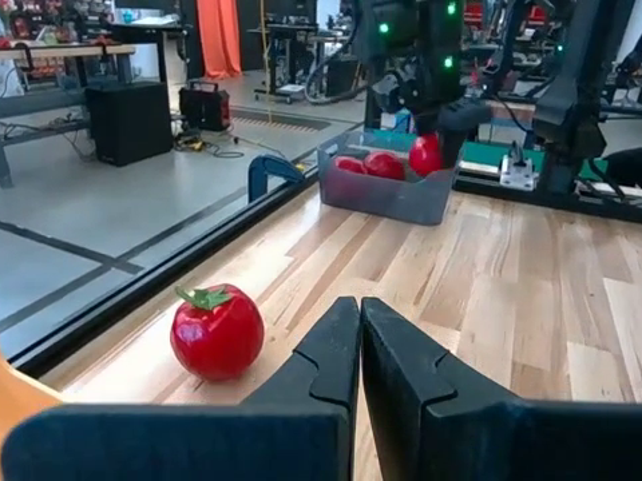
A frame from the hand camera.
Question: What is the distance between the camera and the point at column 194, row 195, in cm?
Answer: 305.1 centimeters.

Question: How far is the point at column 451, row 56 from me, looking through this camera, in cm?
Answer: 50.5 centimeters.

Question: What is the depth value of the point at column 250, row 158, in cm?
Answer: 386.5 centimeters.

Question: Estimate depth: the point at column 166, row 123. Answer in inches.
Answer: 151.5 inches.

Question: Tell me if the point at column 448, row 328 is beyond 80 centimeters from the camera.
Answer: Nope.

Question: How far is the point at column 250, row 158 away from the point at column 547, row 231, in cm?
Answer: 348.7 centimeters.

